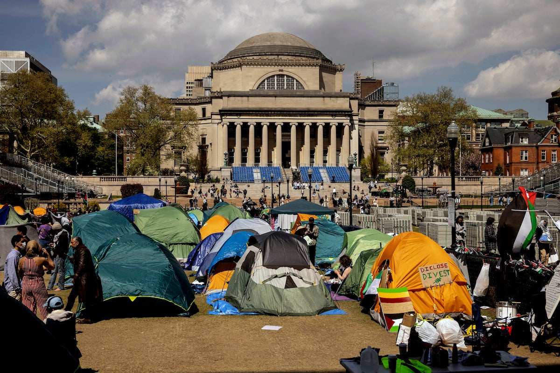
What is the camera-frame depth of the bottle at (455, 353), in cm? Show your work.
Edge pixels: (454, 343), (454, 364)
Actual size across the line of sight ≈ 33.1 cm
Size in pixels = 364 - 343 = 21 px
Focal length ≈ 550 px
Depth = focal length · actual size / size in pixels = 550 · 33.1 / 21 = 866.9 cm
